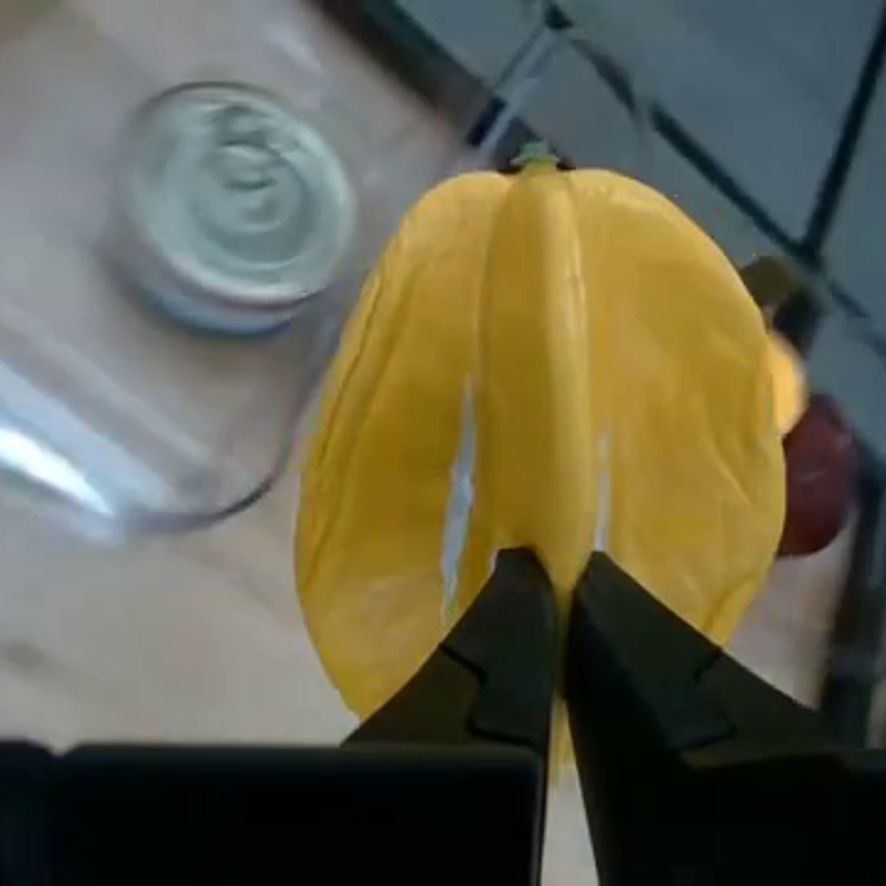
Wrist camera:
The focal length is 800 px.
Query: If someone said the ribbed yellow fruit near (545,409) is farther from the camera than the silver can near (235,200), would they be right or wrong?
(A) right
(B) wrong
Result: B
Query: Seen from the camera, does reaching the ribbed yellow fruit near (545,409) from its right put the hand between the silver can near (235,200) and the ribbed yellow fruit near (545,409)?
(A) no
(B) yes
Result: A
Query: Working right-to-left across the frame, which of the silver can near (235,200) and the ribbed yellow fruit near (545,409) gets handled last, the silver can near (235,200) or the ribbed yellow fruit near (545,409)?
(A) the silver can
(B) the ribbed yellow fruit
Result: A
